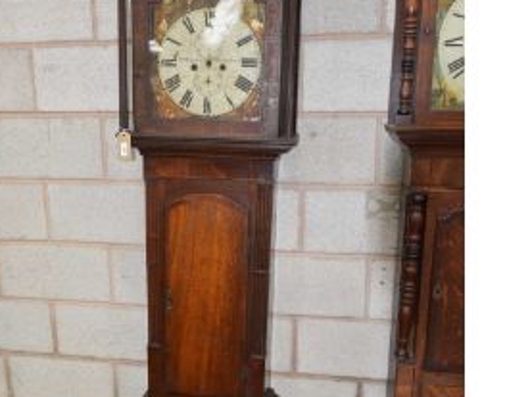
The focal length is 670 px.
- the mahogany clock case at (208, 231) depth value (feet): 7
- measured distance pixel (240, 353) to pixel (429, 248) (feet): 2
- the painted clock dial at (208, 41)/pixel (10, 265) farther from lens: pixel (10, 265)
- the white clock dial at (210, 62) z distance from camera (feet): 7
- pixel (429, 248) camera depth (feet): 6
